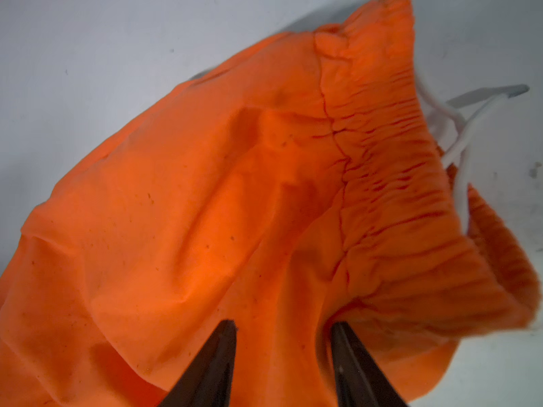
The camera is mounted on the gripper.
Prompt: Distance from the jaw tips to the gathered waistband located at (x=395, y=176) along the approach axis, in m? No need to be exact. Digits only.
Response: 0.04

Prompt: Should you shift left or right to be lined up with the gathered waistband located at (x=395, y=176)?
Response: right

